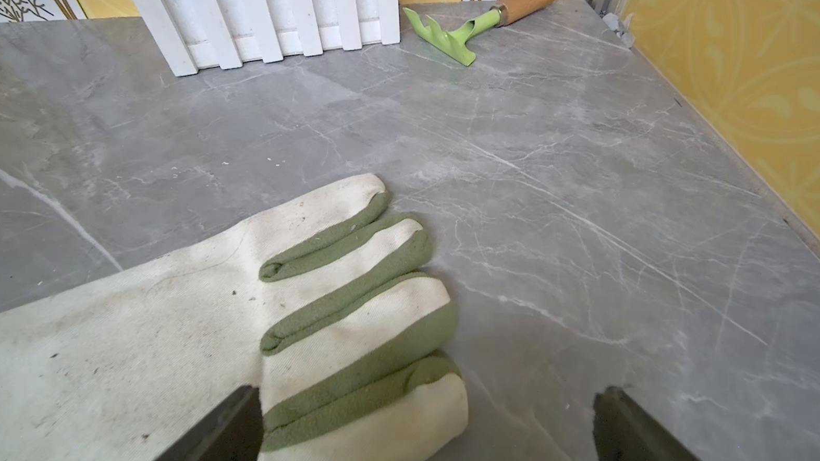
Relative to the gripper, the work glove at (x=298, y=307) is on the left.
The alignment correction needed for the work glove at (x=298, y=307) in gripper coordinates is 0.060 meters left and 0.029 meters down.
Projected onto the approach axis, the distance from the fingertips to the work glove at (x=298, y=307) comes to 0.067 meters.
